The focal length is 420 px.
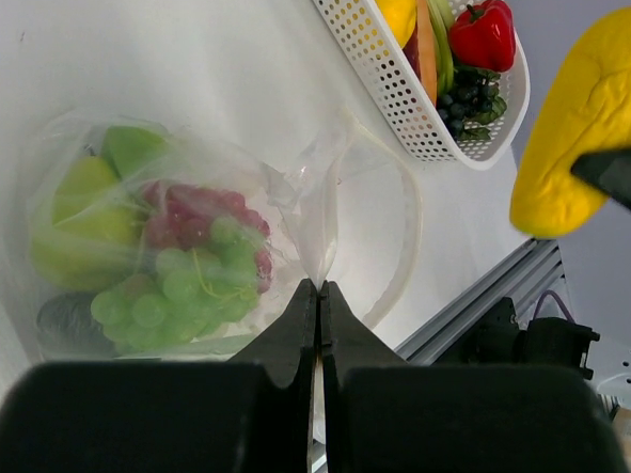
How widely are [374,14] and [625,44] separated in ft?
0.830

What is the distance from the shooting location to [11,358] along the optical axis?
11.17 inches

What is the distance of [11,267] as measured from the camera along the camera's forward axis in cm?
28.6

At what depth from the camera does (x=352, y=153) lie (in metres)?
0.478

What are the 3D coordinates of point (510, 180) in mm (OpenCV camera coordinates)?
(332, -94, 693)

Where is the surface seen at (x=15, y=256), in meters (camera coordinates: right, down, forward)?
(-0.205, 0.014, 0.288)

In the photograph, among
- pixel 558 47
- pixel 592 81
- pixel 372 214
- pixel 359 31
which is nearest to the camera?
pixel 592 81

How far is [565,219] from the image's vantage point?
0.207m

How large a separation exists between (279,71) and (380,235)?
0.711ft

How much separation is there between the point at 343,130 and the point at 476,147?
19.3cm

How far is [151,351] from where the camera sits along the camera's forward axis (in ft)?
0.894

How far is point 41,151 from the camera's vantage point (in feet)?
0.985

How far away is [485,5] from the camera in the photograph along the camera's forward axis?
510 millimetres

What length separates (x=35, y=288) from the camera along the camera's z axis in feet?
0.964

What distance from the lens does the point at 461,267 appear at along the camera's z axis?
59.6cm

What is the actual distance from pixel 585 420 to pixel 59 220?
1.045 ft

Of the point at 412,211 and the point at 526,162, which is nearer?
the point at 526,162

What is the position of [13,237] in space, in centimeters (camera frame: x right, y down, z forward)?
(-20.7, 0.1, 28.8)

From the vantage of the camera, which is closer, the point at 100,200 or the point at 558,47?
the point at 100,200

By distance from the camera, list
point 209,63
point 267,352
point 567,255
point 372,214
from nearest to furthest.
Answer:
point 267,352 < point 209,63 < point 372,214 < point 567,255

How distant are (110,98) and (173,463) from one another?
0.359 meters

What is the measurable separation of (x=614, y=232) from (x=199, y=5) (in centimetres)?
73.8

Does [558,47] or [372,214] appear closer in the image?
[372,214]
